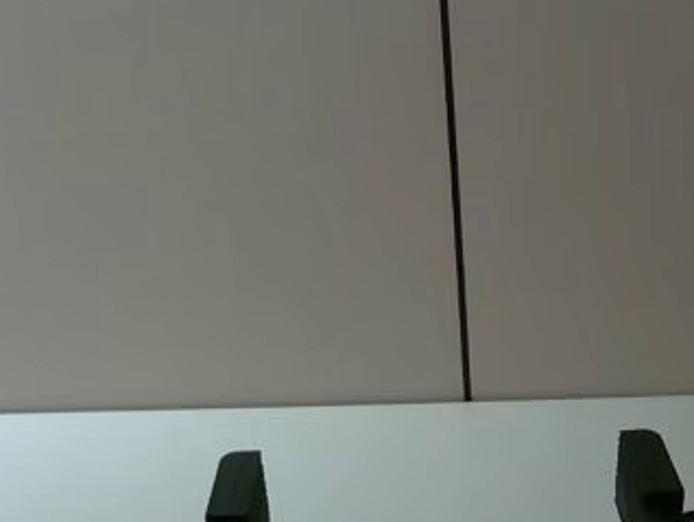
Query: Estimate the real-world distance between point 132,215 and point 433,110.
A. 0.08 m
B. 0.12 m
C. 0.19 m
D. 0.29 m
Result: C.
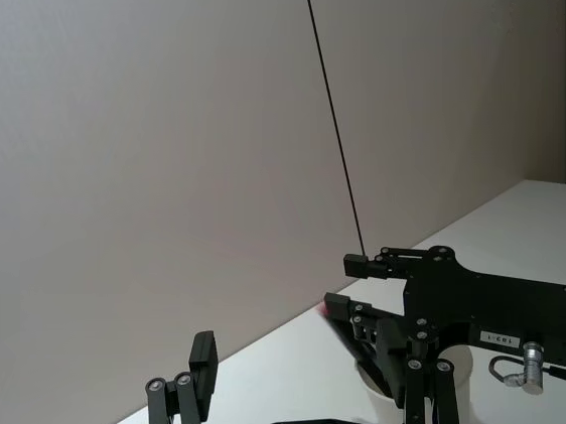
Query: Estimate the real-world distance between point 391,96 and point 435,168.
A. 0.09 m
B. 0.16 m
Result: B.
